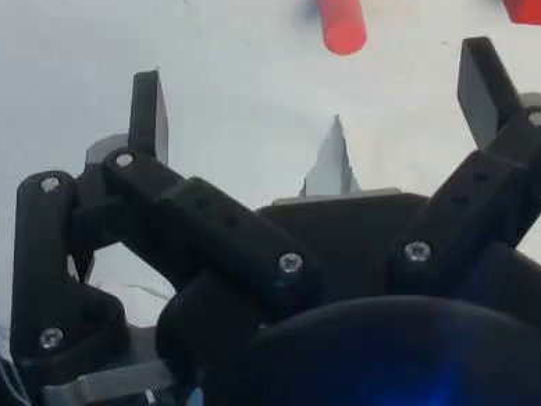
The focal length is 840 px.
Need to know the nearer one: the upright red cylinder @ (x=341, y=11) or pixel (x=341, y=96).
the upright red cylinder @ (x=341, y=11)
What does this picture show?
A black robot gripper with its fingers open over a pale surface, with a couple of red objects near the top edge and a grey pointed shape between the fingers.
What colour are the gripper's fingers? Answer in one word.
Black
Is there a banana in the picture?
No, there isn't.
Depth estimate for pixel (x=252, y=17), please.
0.633 metres
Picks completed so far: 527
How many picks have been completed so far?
527 picks
